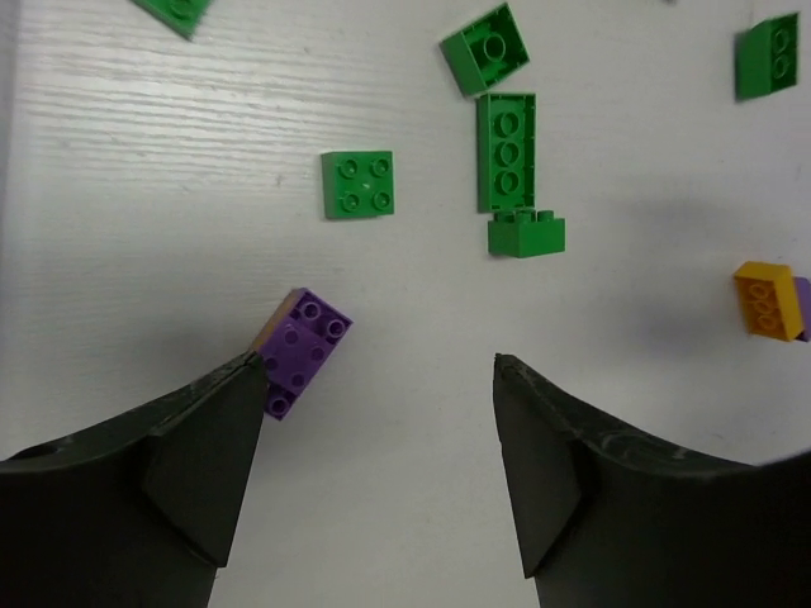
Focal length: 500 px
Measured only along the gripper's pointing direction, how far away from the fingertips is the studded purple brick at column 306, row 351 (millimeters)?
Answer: Roughly 59 millimeters.
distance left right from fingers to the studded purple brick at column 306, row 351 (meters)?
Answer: 0.040 meters to the left.
